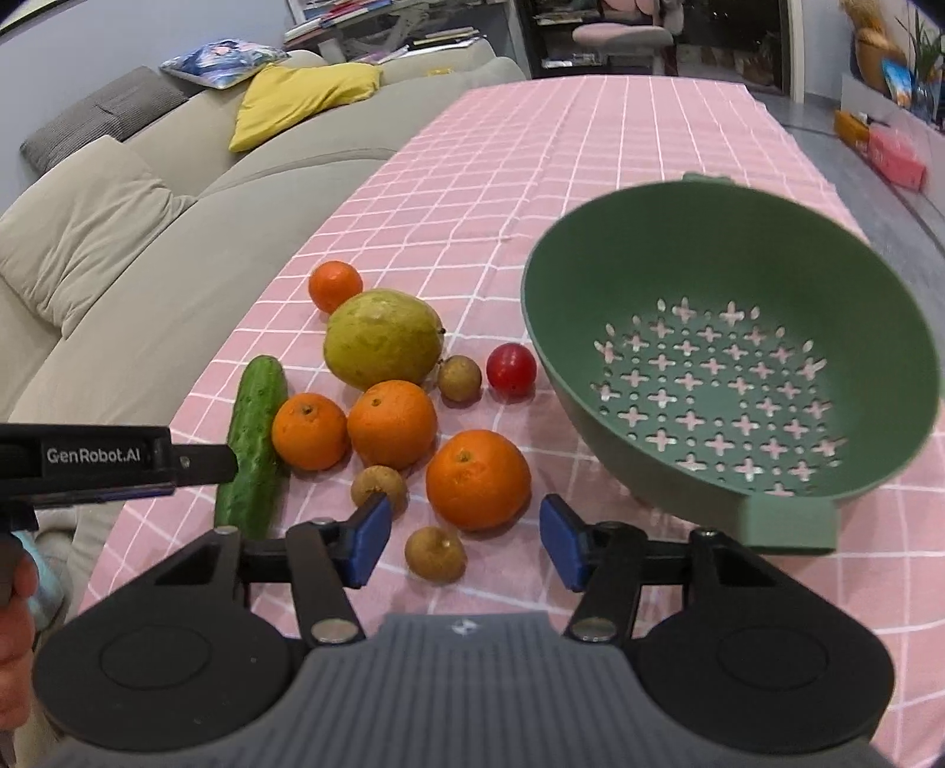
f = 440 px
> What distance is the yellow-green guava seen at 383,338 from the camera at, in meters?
Approximately 0.229 m.
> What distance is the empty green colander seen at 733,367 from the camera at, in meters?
Approximately 0.217 m.
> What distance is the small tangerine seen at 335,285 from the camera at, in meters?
Approximately 0.315 m.
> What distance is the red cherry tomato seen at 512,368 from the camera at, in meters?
Approximately 0.234 m.
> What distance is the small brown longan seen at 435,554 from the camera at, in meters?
Approximately 0.178 m.
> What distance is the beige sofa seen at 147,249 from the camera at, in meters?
Approximately 0.655 m.
